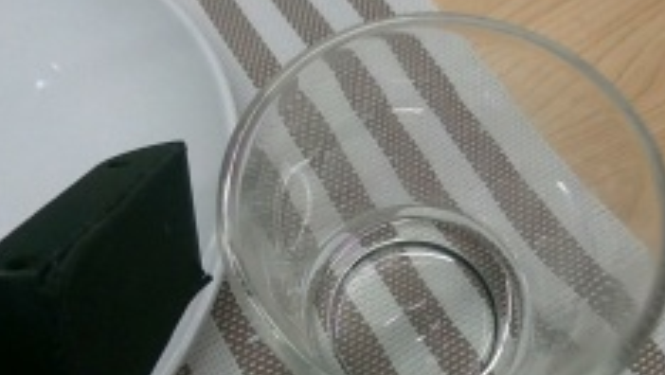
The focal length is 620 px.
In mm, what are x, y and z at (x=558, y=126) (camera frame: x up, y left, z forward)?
(12, -46, 121)

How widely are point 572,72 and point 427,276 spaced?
0.280ft

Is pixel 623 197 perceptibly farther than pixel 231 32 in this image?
No

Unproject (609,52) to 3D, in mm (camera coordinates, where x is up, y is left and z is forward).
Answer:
(49, -101, 215)

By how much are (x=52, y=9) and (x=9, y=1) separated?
15mm

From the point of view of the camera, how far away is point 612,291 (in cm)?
9.7

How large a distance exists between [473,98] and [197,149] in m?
0.093

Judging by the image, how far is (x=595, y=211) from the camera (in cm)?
11.9

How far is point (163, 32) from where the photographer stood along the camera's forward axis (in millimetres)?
206

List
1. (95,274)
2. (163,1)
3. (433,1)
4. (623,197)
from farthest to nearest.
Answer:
(433,1) → (163,1) → (623,197) → (95,274)

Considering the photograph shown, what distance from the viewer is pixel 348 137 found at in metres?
0.135

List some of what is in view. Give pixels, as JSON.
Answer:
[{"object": "clear empty glass", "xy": [447, 231]}]

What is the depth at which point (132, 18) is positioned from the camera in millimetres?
212

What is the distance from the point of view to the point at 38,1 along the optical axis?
0.223 m

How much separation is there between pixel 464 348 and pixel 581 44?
12.1 centimetres

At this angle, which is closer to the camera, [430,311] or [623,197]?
[623,197]

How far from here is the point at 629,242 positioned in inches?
4.14

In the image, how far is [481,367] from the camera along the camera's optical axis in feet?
0.545
